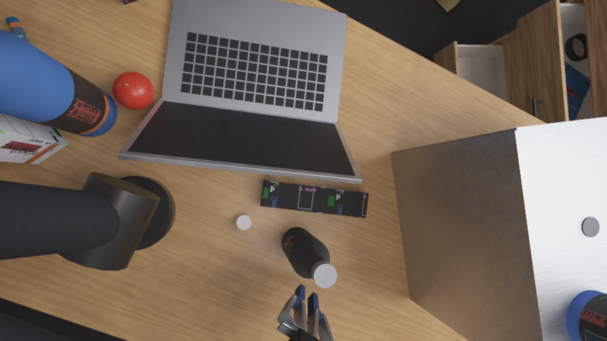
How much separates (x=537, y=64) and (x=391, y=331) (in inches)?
38.59

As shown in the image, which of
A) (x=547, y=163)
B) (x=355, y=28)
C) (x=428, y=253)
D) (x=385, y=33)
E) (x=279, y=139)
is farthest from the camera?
(x=385, y=33)

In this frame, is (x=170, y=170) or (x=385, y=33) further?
(x=385, y=33)

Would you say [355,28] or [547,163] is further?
[355,28]

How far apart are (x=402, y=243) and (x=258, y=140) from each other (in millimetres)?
369

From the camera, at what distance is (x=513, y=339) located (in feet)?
1.360

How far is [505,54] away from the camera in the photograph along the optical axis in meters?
1.334

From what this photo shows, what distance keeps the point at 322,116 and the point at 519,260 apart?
39.7 centimetres

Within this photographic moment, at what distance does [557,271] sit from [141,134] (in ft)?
1.803

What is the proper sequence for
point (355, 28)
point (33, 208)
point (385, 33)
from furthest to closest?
1. point (385, 33)
2. point (355, 28)
3. point (33, 208)

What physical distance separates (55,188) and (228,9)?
0.435 m

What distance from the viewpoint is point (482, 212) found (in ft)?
1.446

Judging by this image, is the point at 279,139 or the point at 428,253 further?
the point at 428,253

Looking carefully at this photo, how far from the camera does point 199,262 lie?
2.022 ft

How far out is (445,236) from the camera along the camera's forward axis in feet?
1.745

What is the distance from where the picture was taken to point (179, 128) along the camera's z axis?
1.695 ft

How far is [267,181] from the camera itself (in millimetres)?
604

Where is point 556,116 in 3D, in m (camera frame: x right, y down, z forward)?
(0.781, -0.168, 1.042)

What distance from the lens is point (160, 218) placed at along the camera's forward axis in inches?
22.59

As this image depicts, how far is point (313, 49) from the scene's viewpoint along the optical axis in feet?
2.144

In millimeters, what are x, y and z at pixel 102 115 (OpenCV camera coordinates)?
(-323, -89, 542)

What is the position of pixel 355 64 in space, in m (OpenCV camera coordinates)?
(0.104, -0.214, 0.680)

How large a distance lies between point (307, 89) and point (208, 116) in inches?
7.67
